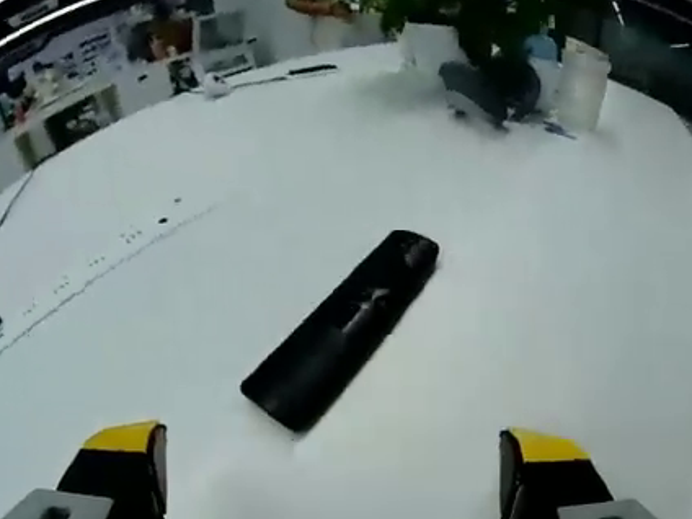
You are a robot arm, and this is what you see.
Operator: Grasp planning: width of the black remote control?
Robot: 40 mm.
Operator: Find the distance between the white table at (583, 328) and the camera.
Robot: 179 mm.
